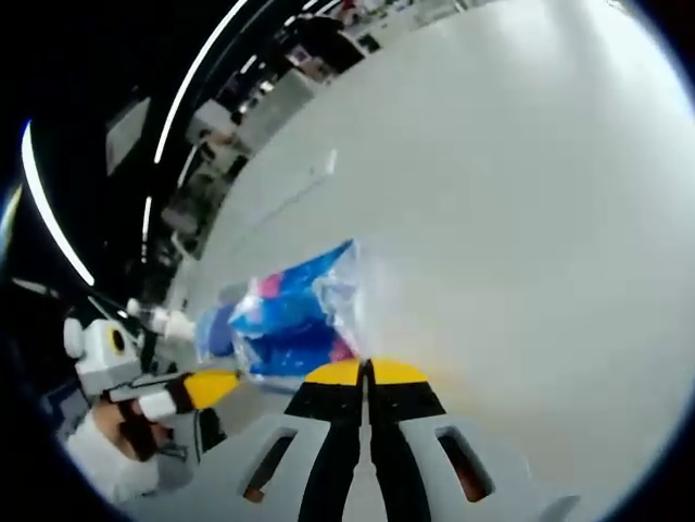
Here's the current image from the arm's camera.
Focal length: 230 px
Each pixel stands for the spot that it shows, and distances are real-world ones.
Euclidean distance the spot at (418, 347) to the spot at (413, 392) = 3.9 cm
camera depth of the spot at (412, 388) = 7.8 cm
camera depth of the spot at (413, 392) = 7.6 cm
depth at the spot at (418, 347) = 11.3 cm
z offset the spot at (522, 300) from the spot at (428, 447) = 4.2 cm
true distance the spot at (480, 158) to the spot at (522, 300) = 10.2 cm
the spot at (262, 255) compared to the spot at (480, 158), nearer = the spot at (480, 158)
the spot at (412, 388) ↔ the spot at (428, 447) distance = 3.3 cm
